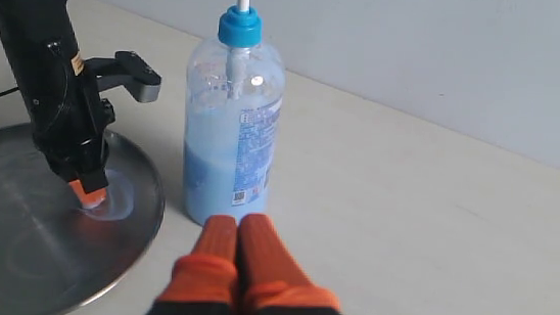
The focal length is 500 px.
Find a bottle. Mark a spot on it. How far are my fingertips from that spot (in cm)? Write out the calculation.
Where the fingertips would meet: pixel (238, 254), depth ≈ 12.0 cm
Bottle: pixel (236, 72), depth ≈ 40.9 cm
Ahead = object depth - fingertip depth = 40.9 - 12.0 = 28.9 cm
Right of the fingertips ≈ 0.3 cm
Down from the fingertips ≈ -6.7 cm
Straight-line distance = √(ahead² + right² + down²) = √(28.9² + 0.3² + (-6.7)²) = 29.7 cm
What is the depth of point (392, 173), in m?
0.58
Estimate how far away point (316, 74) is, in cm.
72.8
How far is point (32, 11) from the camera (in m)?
0.36
